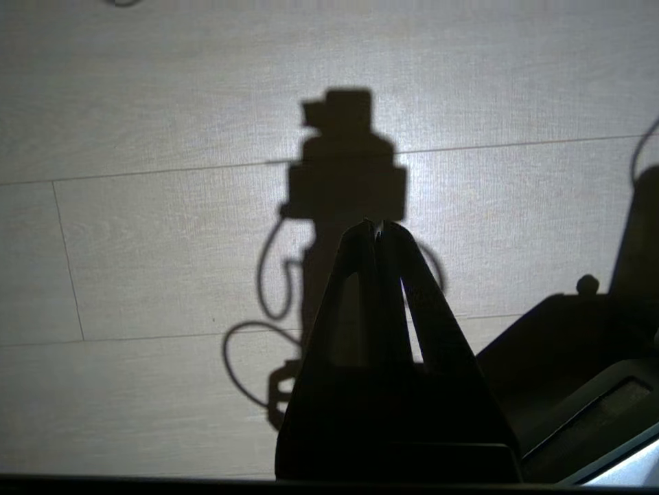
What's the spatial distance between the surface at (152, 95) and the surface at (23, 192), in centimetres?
19.7cm
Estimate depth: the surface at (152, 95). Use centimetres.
49.8cm
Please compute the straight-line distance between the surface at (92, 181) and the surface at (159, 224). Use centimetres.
9.0cm
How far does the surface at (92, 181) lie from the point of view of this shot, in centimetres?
52.1cm
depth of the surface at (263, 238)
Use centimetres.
52.3cm
